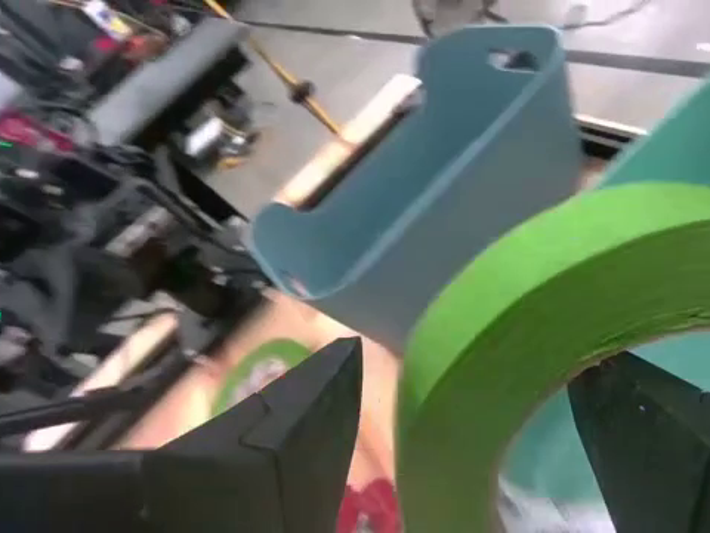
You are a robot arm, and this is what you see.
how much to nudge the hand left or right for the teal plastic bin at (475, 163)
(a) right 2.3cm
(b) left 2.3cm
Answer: (a) right 2.3cm
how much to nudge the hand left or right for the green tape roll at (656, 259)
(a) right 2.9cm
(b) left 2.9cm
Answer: (a) right 2.9cm
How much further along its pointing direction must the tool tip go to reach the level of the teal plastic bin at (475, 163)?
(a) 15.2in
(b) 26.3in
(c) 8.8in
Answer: (c) 8.8in
